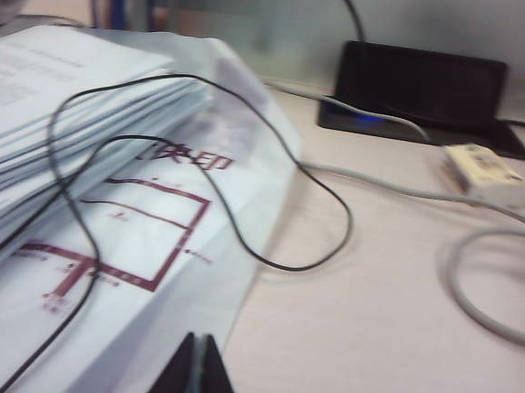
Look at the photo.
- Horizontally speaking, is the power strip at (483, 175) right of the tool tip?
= Yes
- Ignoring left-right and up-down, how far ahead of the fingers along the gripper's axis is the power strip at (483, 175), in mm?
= 290
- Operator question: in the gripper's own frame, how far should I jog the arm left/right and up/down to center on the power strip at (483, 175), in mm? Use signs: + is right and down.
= [241, 117]
